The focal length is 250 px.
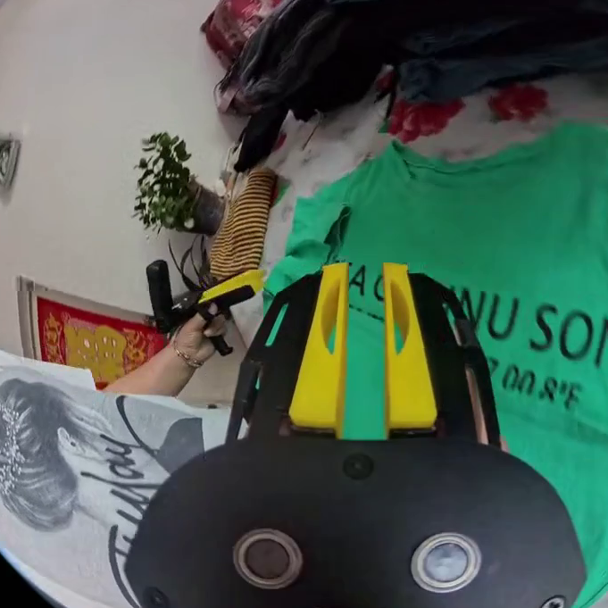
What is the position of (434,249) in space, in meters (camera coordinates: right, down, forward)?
(0.130, -0.053, 0.225)

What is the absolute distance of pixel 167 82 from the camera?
856mm

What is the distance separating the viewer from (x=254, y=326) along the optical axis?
0.514 meters

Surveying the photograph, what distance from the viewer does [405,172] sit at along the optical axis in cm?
26.7

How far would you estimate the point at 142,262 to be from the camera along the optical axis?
3.874 ft

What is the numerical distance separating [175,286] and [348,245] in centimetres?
113.4

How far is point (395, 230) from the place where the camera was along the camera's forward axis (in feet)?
0.885

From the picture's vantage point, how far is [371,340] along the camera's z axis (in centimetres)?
26.9

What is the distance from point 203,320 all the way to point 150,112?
1.223 m

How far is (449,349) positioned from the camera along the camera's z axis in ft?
0.233

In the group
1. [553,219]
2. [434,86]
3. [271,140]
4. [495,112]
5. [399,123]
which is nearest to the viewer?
[553,219]

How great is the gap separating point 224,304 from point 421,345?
35.3 cm

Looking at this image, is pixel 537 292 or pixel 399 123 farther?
pixel 399 123

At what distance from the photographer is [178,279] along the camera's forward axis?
3.992 feet

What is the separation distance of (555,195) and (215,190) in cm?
131.7

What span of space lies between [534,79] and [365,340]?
0.381 metres

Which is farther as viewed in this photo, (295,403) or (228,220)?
(228,220)

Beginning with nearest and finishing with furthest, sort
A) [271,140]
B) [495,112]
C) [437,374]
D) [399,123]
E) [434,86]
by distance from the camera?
[437,374]
[495,112]
[434,86]
[399,123]
[271,140]

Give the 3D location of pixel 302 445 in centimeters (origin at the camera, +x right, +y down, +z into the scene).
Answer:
(-0.1, 3.2, 5.3)

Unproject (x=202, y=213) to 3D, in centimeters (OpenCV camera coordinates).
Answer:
(-38.0, -31.4, 85.4)

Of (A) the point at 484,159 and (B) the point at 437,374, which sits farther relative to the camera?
(A) the point at 484,159

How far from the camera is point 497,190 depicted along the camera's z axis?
0.565 ft

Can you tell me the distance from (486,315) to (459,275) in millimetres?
46
